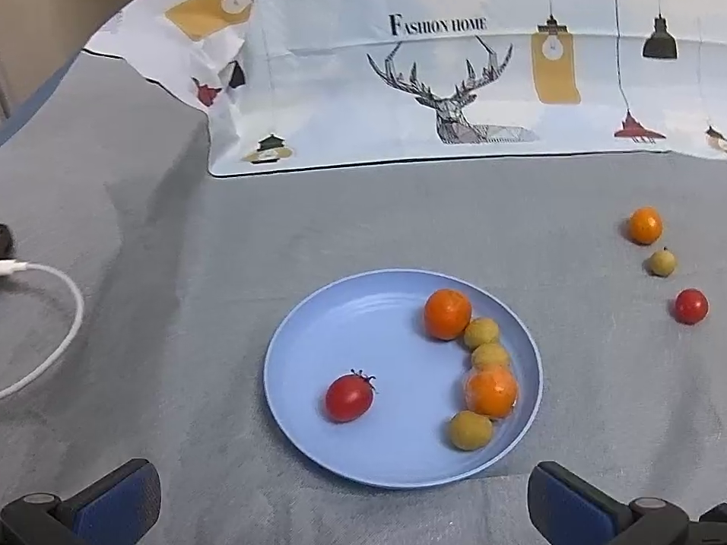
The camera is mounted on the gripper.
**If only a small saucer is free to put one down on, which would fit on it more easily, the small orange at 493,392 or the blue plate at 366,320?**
the small orange

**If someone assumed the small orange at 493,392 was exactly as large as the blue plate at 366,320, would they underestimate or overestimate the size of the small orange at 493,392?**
overestimate

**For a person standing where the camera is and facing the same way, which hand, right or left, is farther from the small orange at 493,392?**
left

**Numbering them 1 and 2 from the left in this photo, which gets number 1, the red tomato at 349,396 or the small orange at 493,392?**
the red tomato

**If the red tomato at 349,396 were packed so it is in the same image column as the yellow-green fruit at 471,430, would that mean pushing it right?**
yes

